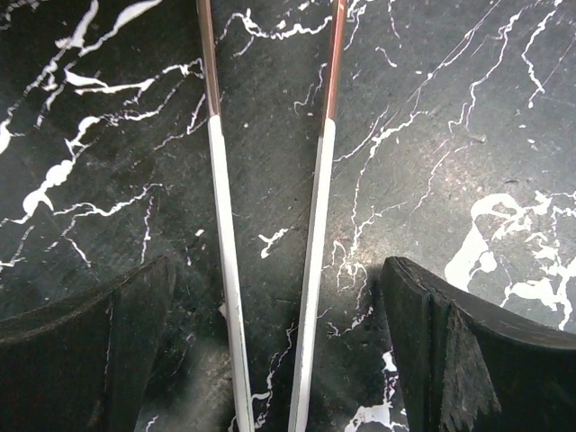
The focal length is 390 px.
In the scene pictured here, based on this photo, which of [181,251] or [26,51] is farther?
[26,51]

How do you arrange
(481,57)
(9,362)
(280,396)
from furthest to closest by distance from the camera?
(481,57)
(280,396)
(9,362)

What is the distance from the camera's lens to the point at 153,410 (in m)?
0.156

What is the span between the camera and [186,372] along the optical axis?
15.8 cm

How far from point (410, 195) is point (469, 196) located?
1.01 inches

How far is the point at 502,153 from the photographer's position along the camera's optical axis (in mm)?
171

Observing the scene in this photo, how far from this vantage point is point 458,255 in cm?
16.3

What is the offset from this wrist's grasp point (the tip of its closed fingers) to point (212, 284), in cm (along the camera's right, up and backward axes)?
(-2.7, -1.0, -1.5)

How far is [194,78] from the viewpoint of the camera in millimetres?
184

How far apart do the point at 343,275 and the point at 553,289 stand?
8.9 centimetres

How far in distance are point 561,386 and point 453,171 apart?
0.131 m

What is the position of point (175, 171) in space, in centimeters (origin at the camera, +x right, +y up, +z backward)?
(-5.0, 2.0, -17.5)

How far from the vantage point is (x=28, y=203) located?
0.175 m

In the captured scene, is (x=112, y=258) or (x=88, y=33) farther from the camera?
(x=88, y=33)

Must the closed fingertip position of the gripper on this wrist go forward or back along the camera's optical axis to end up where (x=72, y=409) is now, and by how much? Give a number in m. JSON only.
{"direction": "back", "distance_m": 0.068}

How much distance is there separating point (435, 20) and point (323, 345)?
16.0cm

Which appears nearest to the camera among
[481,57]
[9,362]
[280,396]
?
[9,362]

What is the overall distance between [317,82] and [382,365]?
0.128 metres

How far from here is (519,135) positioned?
0.173 m

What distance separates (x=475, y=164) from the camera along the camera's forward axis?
171 millimetres

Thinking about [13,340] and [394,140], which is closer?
[13,340]

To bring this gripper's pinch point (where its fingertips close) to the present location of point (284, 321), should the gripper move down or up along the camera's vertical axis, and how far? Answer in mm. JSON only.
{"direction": "down", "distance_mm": 25}

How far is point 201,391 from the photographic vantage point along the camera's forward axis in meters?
0.156

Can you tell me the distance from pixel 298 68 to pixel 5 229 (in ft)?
0.490

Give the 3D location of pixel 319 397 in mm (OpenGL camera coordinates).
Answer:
(12, -72, -154)

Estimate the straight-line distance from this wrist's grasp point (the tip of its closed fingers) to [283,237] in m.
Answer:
0.021

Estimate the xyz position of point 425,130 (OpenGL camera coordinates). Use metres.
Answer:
(0.062, 0.039, -0.175)
